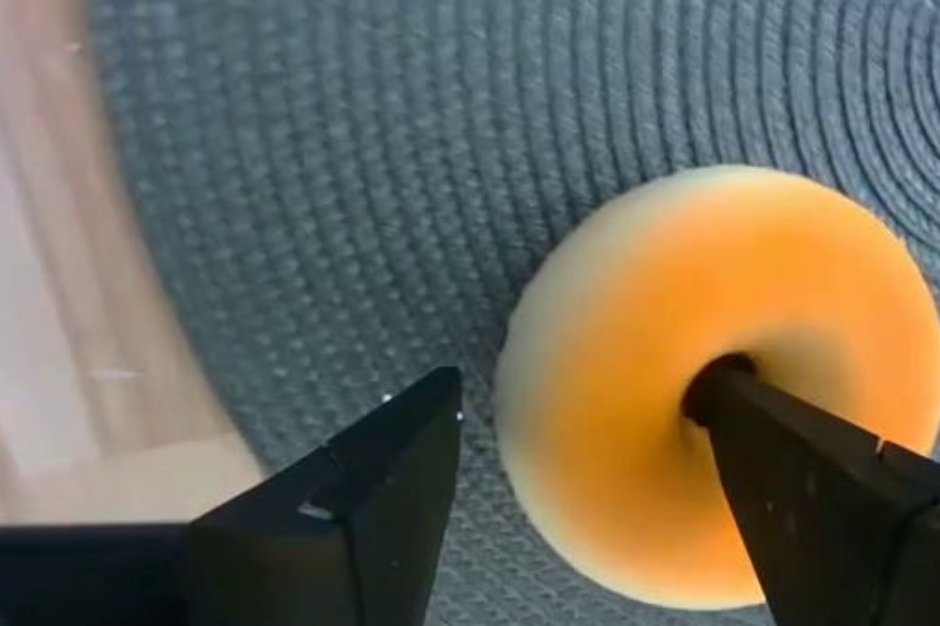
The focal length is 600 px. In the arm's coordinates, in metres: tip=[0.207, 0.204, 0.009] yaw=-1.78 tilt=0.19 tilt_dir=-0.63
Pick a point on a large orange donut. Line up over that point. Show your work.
Large orange donut: pixel (644, 375)
Spot straight below the gripper: (596, 401)
Offset right in the image ~ 0.006 m
Offset up in the image ~ 0.007 m
Image right, in the arm's axes = (cos(yaw), sin(yaw)) = (cos(-1.78), sin(-1.78)) = (-0.208, -0.978)
Image up, in the arm's axes = (-sin(yaw), cos(yaw)) = (0.978, -0.208)
Move = offset right * image right + offset up * image up = 0.006 * (-0.208, -0.978) + 0.007 * (0.978, -0.208) = (0.006, -0.007) m
New position = tip + move = (0.207, 0.204) + (0.006, -0.007) = (0.213, 0.197) m
Distance to move = sqrt(0.006**2 + (-0.007)**2) = 0.009 m
Lined up before moving (within 0.02 m)? 0.009 < 0.02, so yes
